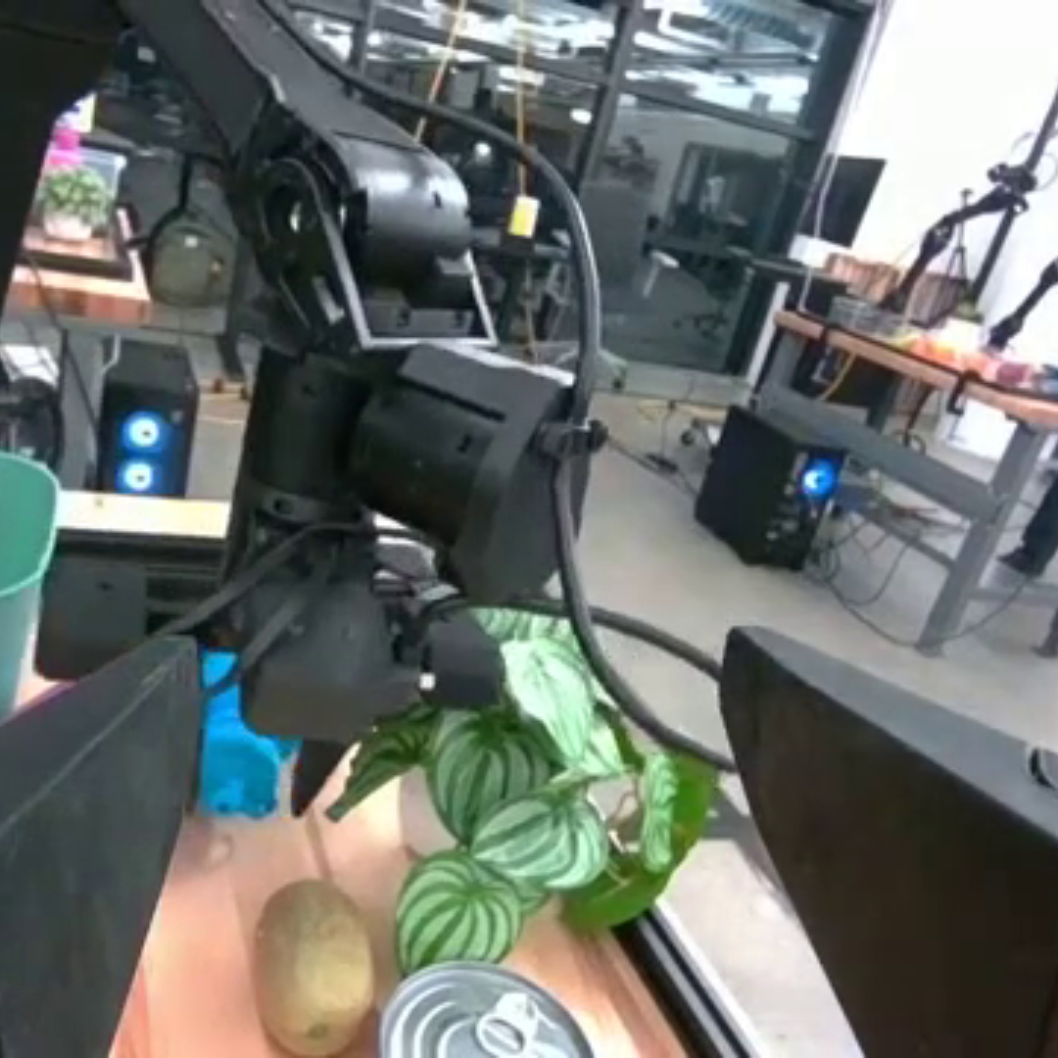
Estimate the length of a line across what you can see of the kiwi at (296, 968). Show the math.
Physical size ≈ 4.8 cm
Edges: (254, 968), (371, 968)
Size in pixels = 371 − 254 = 117 px
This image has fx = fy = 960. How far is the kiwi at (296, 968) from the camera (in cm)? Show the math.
Depth = focal length × physical size / size in pixels = 960 × 4.8 / 117 = 39.4 cm
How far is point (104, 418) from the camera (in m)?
2.312
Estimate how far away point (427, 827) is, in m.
0.510
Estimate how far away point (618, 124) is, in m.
4.777
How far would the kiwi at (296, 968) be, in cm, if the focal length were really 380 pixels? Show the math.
Depth = focal length × physical size / size in pixels = 380 × 4.8 / 117 = 15.6 cm
